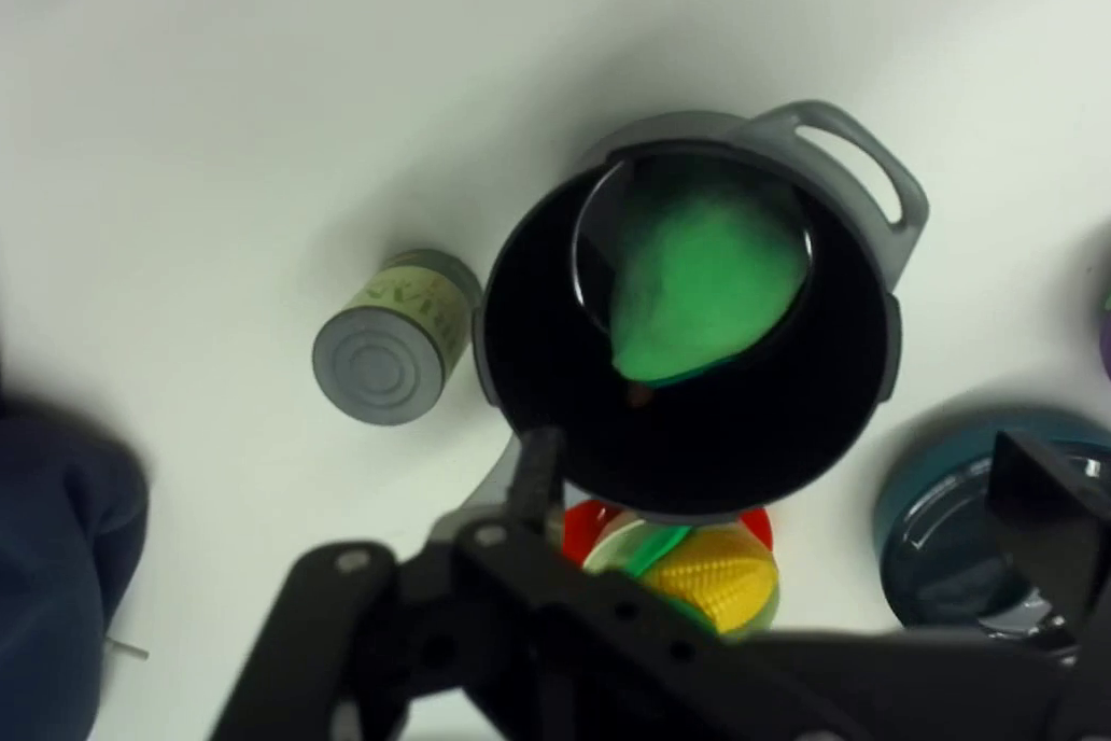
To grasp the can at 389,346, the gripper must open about 41 mm.
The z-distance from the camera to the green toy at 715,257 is 231 mm.
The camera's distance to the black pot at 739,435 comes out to 269 mm.
